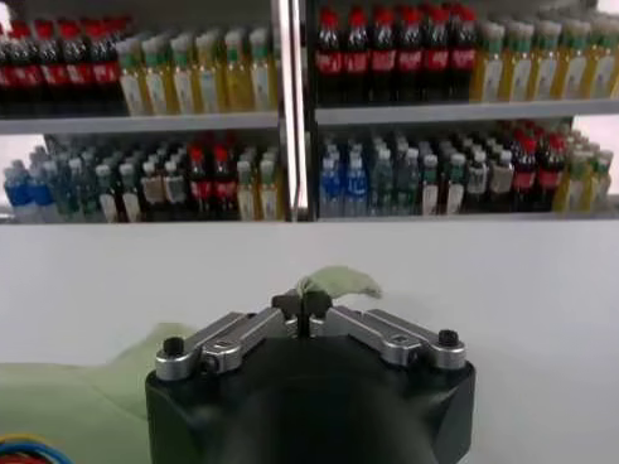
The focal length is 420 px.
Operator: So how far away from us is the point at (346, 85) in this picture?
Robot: about 45.3 in
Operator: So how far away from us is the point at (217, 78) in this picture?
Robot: about 45.2 in
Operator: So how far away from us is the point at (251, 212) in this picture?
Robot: about 51.0 in
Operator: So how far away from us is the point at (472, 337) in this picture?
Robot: about 11.0 in
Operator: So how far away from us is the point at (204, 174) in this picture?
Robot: about 49.4 in
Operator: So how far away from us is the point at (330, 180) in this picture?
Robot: about 48.9 in
